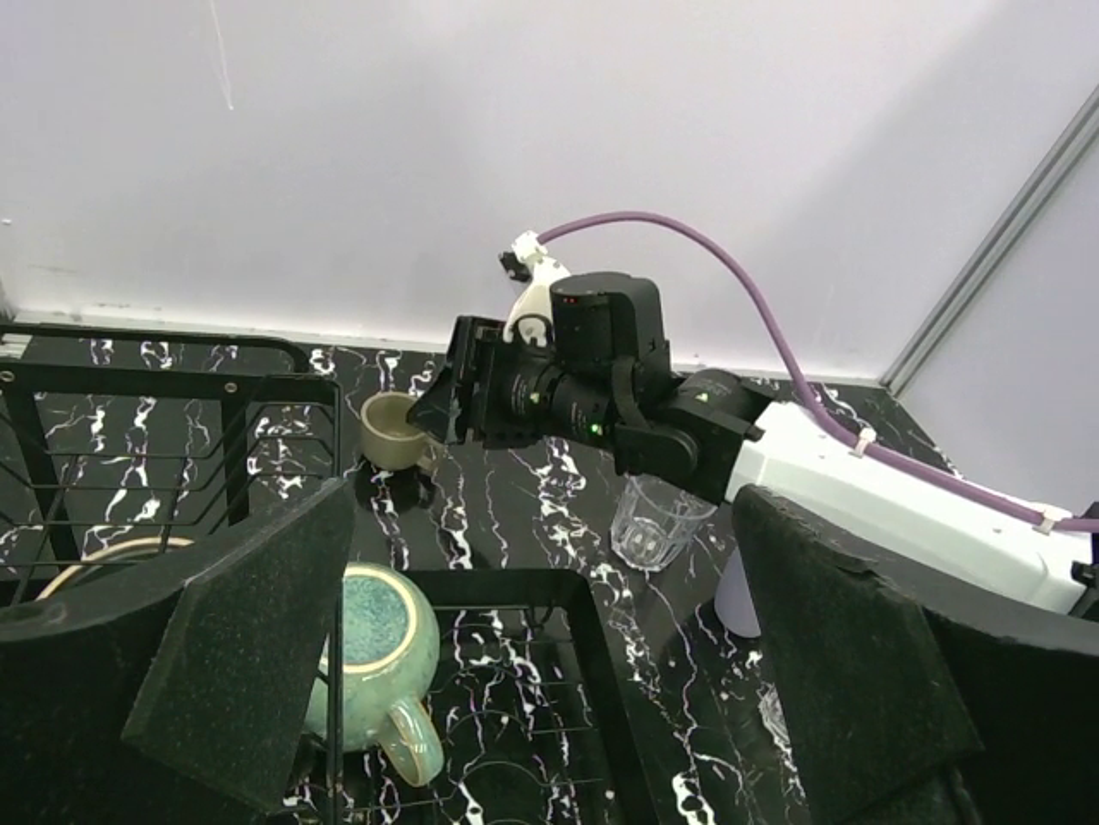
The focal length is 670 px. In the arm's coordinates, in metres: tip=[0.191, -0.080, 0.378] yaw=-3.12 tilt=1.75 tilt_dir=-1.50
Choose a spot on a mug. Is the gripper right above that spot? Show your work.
Mug: at (364, 650)
Going straight down, the gripper lands: below the image
Gap right in the image ≈ -0.043 m
Gap up in the image ≈ 0.111 m
Image right, in the arm's axes = (cos(yaw), sin(yaw)) = (cos(-3.12), sin(-3.12)) = (-1.000, -0.022)
Image up, in the arm's axes = (-sin(yaw), cos(yaw)) = (0.022, -1.000)
Move = gap right · image right + gap up · image up = -0.043 · (-1.000, -0.022) + 0.111 · (0.022, -1.000) = (0.045, -0.110) m
Target = tip + move = (0.191, -0.080) + (0.045, -0.110) = (0.236, -0.190) m
Distance to move = √(0.045² + (-0.110)²) = 0.119 m
Lined up (within 0.02 m)? 0.119 ≥ 0.02, so no
